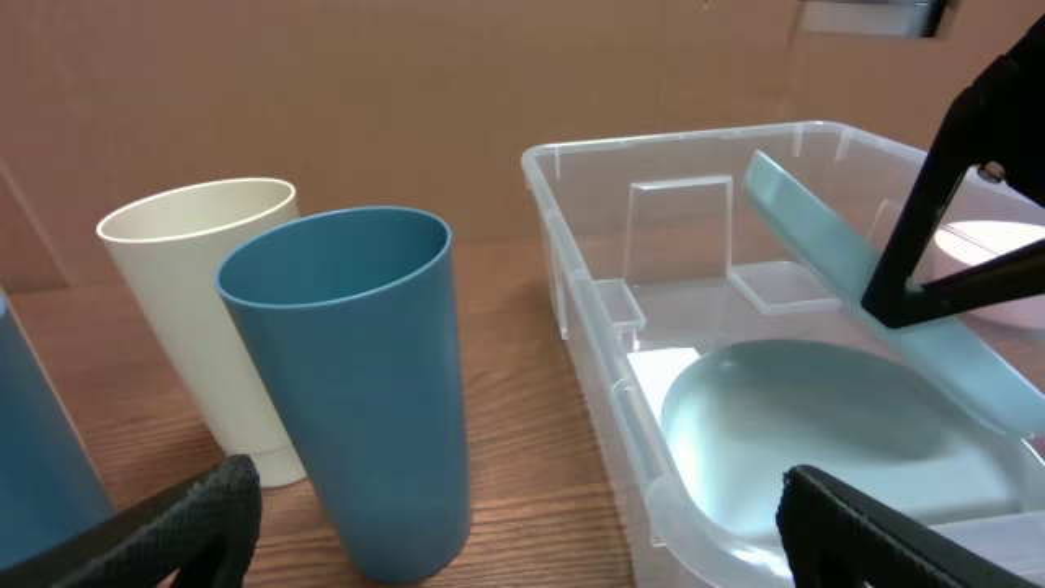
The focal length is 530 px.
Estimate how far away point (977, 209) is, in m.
0.329
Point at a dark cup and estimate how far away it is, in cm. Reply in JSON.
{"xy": [368, 294], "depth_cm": 17.3}
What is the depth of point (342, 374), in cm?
18.5
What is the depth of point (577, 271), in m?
0.257
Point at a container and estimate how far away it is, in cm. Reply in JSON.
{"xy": [683, 288], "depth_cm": 49.0}
